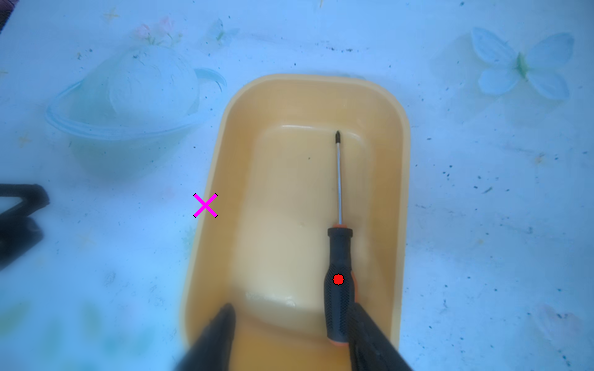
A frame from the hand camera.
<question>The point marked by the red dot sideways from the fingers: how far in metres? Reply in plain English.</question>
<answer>Close to 0.046 m right.</answer>
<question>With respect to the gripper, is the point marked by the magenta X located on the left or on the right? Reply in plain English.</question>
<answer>It's left for the point marked by the magenta X.</answer>
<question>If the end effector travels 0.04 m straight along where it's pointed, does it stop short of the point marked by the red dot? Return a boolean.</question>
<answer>true</answer>
